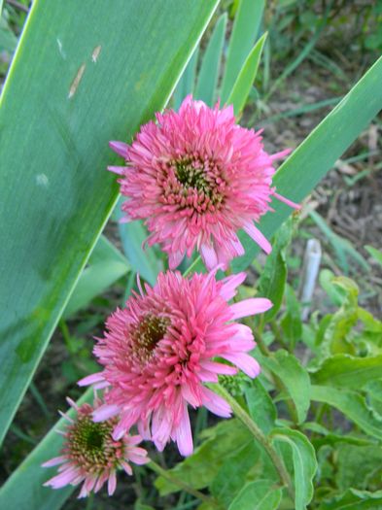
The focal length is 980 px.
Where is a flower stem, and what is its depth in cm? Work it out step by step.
Pixel: (258, 436)
Edge pixels: (218, 384), (294, 498)
Apparent span = √((294 − 218)² + (498 − 384)²) = 137 px
Real span ≈ 6.0 cm
Distance = focal length × real span ÷ apparent span = 980 × 6.0 ÷ 137 = 42.9 cm
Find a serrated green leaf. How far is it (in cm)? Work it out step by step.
Pixel: (276, 270)
Edge pixels: (266, 321), (286, 221)
Apparent span = √((286 − 266)² + (321 − 221)²) = 102 px
Real span ≈ 5.3 cm
Distance = focal length × real span ÷ apparent span = 980 × 5.3 ÷ 102 = 50.9 cm
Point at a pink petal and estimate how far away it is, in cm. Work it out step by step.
Pixel: (250, 307)
Edge pixels: (231, 311), (271, 302)
Apparent span = √((271 − 231)² + (311 − 302)²) = 41 px
Real span ≈ 1.7 cm
Distance = focal length × real span ÷ apparent span = 980 × 1.7 ÷ 41 = 40.6 cm
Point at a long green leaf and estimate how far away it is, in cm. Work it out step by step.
Pixel: (211, 64)
Edge pixels: (203, 100), (225, 13)
Apparent span = √((225 − 203)² + (100 − 13)²) = 90 px
Real span ≈ 5.5 cm
Distance = focal length × real span ÷ apparent span = 980 × 5.5 ÷ 90 = 59.9 cm
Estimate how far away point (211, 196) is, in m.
0.413
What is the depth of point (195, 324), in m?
0.392
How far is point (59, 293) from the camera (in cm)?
45.4
